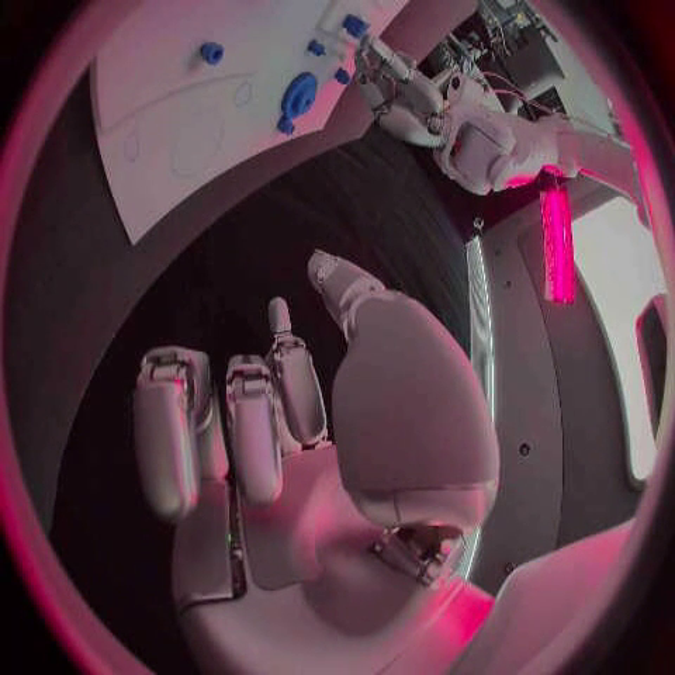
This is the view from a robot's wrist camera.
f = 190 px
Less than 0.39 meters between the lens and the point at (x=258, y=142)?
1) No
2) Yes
2)
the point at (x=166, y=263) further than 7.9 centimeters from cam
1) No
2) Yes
2)
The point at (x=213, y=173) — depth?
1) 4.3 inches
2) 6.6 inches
2)
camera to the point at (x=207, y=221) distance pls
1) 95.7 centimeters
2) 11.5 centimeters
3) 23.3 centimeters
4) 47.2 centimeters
3)
